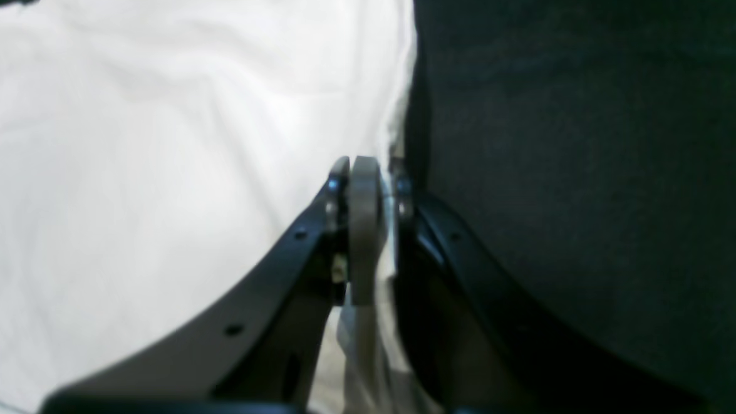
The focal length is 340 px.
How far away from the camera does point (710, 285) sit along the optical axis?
0.401ft

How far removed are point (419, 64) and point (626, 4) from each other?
0.307 feet

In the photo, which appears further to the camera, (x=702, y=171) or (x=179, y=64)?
(x=179, y=64)

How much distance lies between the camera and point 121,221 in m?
0.18

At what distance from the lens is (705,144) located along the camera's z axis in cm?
12.9

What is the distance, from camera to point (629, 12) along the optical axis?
14.7cm

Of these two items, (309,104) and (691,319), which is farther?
(309,104)

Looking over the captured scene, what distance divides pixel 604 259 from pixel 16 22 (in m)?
0.36

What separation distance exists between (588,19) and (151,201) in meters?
0.23

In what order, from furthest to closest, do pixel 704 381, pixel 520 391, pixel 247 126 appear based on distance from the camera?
pixel 247 126 > pixel 704 381 > pixel 520 391

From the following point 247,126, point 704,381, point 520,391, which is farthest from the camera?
point 247,126

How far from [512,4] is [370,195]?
0.14 metres

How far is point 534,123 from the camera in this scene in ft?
0.49

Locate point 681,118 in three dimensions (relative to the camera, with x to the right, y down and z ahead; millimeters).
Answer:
(126, -35, 133)

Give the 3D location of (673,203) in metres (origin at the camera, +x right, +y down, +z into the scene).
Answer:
(0.119, -0.001, 0.129)

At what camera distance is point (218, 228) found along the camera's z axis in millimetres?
170

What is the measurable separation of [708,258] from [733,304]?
0.059ft

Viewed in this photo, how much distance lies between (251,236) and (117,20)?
0.16 meters

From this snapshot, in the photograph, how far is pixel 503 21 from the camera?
160 mm

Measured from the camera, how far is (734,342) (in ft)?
0.39

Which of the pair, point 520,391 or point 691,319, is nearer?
point 520,391

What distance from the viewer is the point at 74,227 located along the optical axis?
0.19m

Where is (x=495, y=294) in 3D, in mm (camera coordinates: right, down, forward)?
(25, 17, 65)
